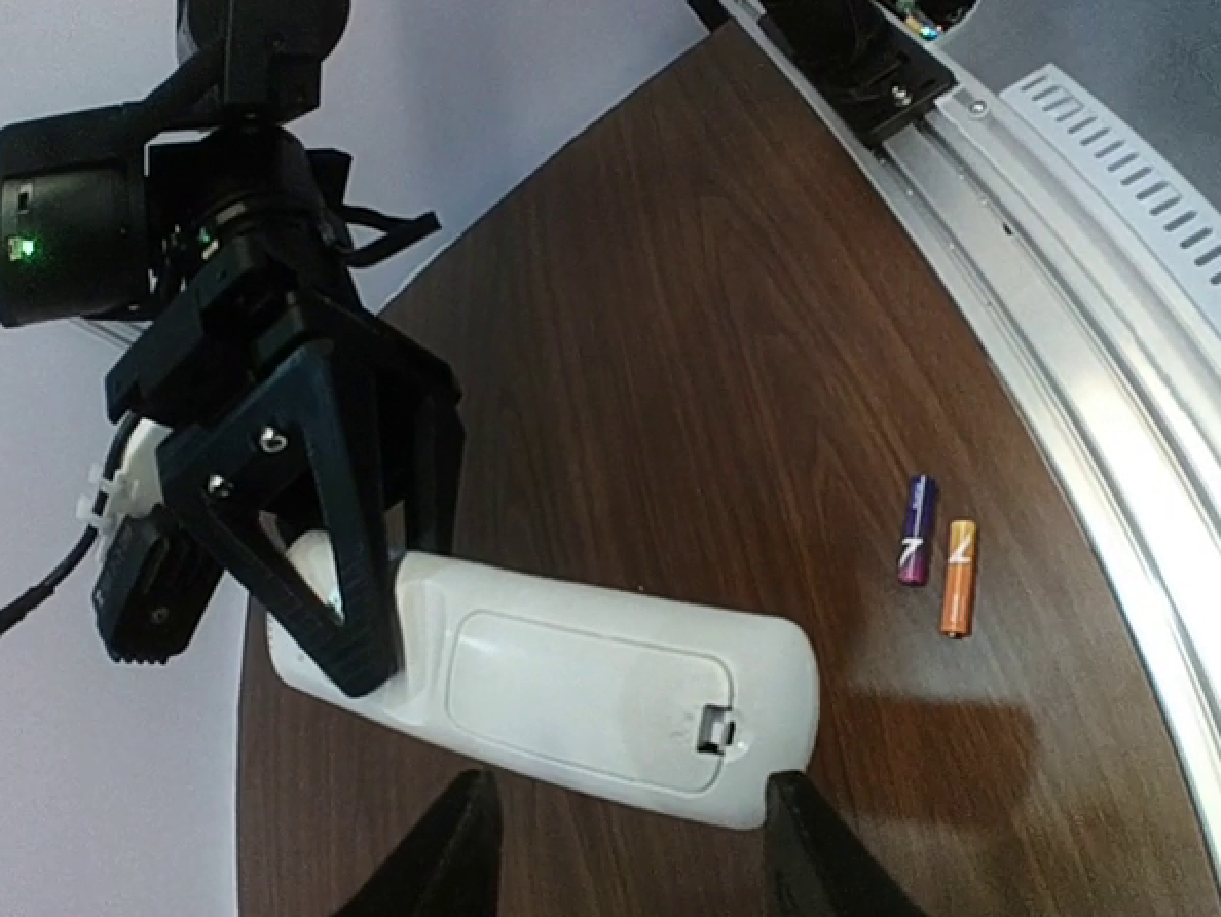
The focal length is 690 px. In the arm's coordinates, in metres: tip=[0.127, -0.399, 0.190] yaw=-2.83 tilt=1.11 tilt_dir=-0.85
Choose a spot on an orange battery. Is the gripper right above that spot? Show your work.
Orange battery: at (960, 568)
Spot straight below the gripper: (939, 789)
Offset right in the picture ≈ 0.021 m
Offset up in the picture ≈ 0.079 m
Picture right, in the arm's axes = (cos(yaw), sin(yaw)) = (cos(-2.83), sin(-2.83)) = (-0.952, -0.307)
Picture up, in the arm's axes = (-sin(yaw), cos(yaw)) = (0.307, -0.952)
Move = offset right · picture right + offset up · picture up = 0.021 · (-0.952, -0.307) + 0.079 · (0.307, -0.952) = (0.004, -0.082) m
Goal = tip + move = (0.127, -0.399) + (0.004, -0.082) = (0.131, -0.481) m
Length of the move = √(0.004² + (-0.082)²) = 0.082 m
Lined up (within 0.02 m)? 0.082 ≥ 0.02, so no
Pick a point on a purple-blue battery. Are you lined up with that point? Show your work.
Purple-blue battery: at (923, 494)
Spot straight below the gripper: (939, 789)
Offset right in the picture ≈ 0.012 m (as if seen from straight overhead; perspective puts the point's pixel left of the landing spot)
Offset up in the picture ≈ 0.114 m
Picture right, in the arm's axes = (cos(yaw), sin(yaw)) = (cos(-2.83), sin(-2.83)) = (-0.952, -0.307)
Picture up, in the arm's axes = (-sin(yaw), cos(yaw)) = (0.307, -0.952)
Move = offset right · picture right + offset up · picture up = 0.012 · (-0.952, -0.307) + 0.114 · (0.307, -0.952) = (0.024, -0.112) m
Goal = tip + move = (0.127, -0.399) + (0.024, -0.112) = (0.151, -0.511) m
Length of the move = √(0.024² + (-0.112)²) = 0.115 m
Lined up (within 0.02 m)? 0.115 ≥ 0.02, so no
